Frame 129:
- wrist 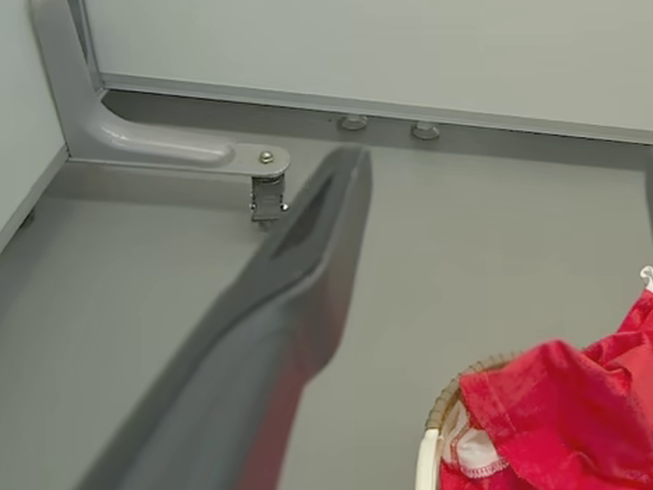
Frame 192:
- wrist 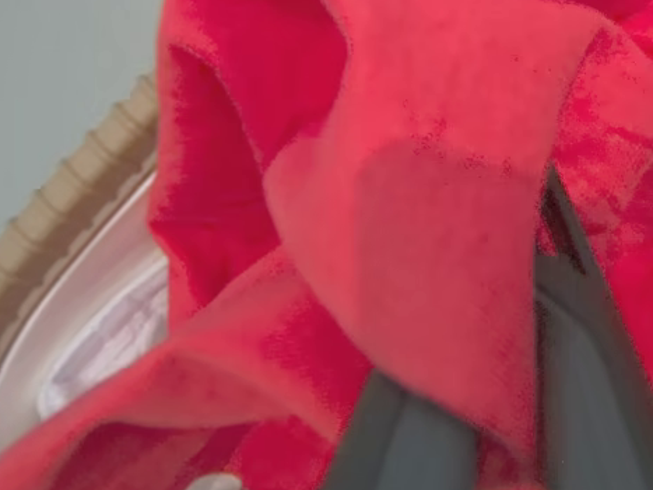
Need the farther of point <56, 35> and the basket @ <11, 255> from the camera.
point <56, 35>
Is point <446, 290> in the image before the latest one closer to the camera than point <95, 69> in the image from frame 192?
no
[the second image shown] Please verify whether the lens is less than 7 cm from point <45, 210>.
no
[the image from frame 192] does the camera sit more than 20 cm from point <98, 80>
yes
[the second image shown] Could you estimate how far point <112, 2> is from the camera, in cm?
31.4 cm
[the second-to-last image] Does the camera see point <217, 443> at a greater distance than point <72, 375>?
no
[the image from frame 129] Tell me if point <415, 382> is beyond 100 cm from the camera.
no
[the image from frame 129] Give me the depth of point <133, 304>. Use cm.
71.8 cm
